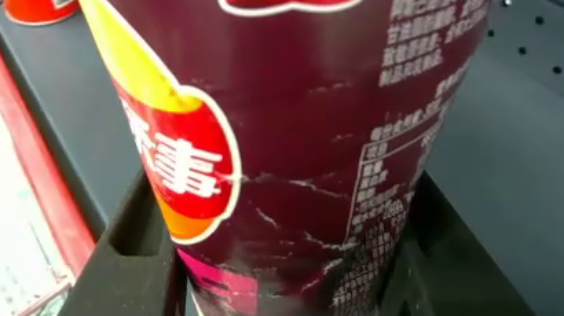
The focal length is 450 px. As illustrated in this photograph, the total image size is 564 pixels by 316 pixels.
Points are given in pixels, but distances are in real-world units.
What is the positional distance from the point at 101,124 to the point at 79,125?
0.045ft

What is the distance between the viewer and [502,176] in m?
0.271

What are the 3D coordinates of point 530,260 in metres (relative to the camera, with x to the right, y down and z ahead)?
(0.122, 0.050, 0.239)

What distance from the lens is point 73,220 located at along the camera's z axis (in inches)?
9.21

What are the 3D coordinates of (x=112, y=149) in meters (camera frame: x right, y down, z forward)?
(-0.102, -0.005, 0.264)

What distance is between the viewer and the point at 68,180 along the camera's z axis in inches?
9.93

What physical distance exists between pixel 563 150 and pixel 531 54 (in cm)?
7.6

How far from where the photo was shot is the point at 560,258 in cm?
24.1

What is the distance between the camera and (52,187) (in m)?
0.246

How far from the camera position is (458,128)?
0.294m

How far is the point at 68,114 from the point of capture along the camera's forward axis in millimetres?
280

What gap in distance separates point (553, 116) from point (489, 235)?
0.111 meters

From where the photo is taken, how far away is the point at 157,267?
0.082m

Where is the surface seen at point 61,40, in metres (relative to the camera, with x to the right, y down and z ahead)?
(-0.168, -0.089, 0.327)

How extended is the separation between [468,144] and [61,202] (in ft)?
0.787

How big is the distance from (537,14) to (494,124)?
81mm

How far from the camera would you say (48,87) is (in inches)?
11.59
